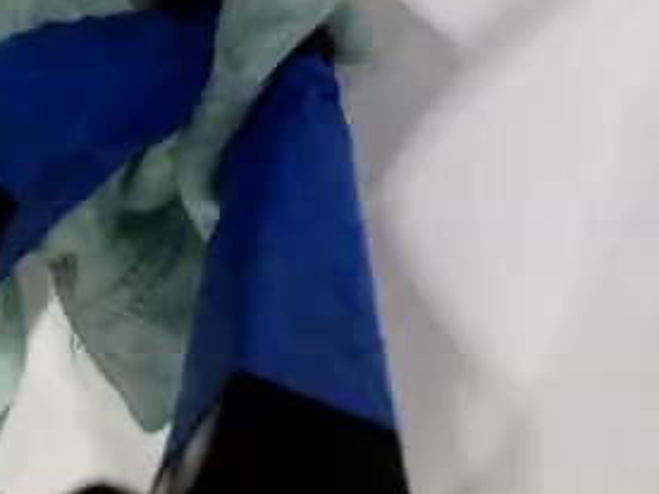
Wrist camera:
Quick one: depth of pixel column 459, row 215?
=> 19.6 cm
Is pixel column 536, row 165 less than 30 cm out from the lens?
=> yes
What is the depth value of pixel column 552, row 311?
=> 20.7 cm
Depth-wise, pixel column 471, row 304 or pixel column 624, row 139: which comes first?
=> pixel column 624, row 139
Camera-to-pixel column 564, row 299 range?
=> 20.4 cm
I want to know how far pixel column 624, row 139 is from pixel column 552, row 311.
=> 3.8 cm
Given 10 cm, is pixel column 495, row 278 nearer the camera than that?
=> no
